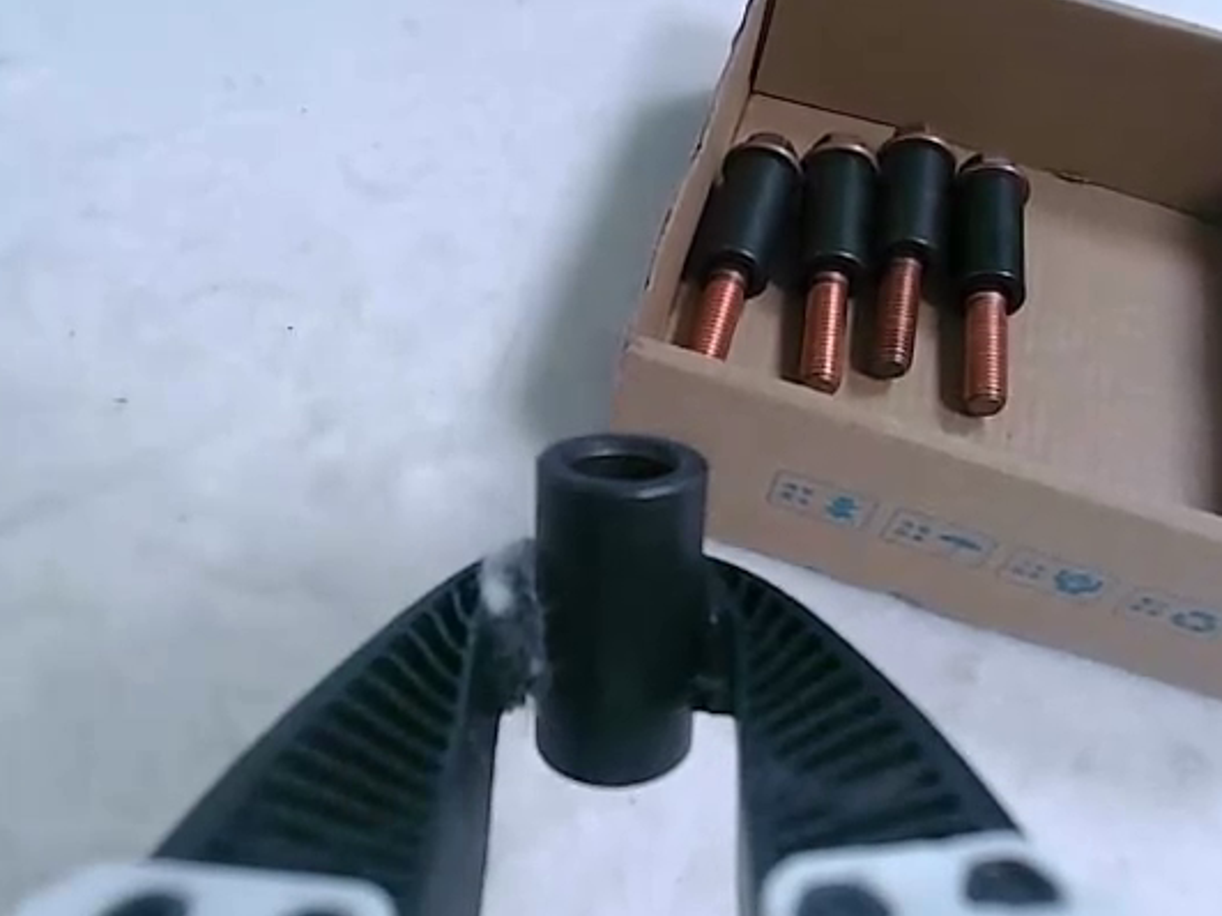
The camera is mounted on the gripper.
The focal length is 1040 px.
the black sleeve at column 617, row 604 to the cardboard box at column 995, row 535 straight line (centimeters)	8.7
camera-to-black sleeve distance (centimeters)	11.6
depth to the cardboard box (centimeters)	17.7
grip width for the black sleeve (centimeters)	2.0
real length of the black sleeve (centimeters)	4.2
